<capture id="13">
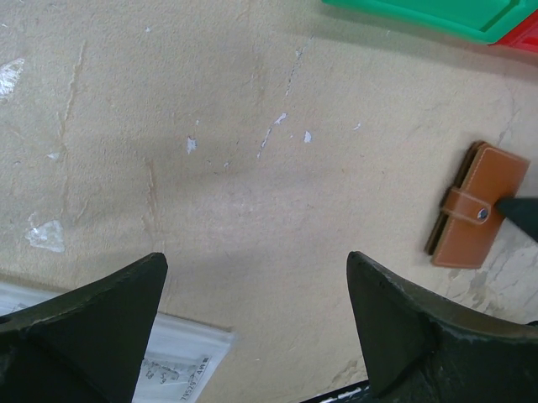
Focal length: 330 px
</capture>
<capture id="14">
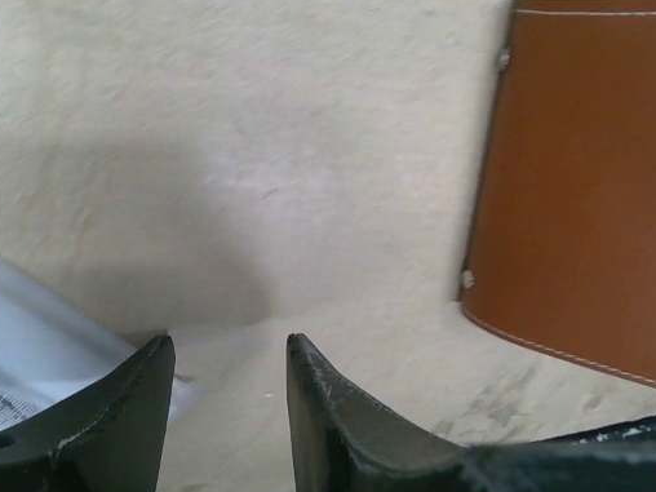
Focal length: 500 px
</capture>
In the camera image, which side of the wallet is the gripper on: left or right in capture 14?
Left

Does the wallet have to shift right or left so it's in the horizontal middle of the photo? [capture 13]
Left

